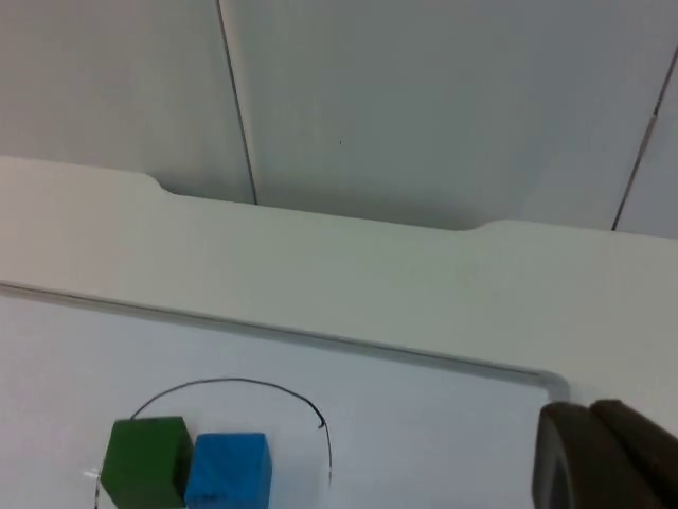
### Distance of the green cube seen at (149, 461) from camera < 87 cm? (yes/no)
yes

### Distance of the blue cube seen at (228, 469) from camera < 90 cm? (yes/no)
yes

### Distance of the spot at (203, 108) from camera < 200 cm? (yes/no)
yes

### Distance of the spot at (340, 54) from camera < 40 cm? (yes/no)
no

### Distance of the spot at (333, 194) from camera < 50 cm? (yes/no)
no

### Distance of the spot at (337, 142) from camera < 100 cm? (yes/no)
yes

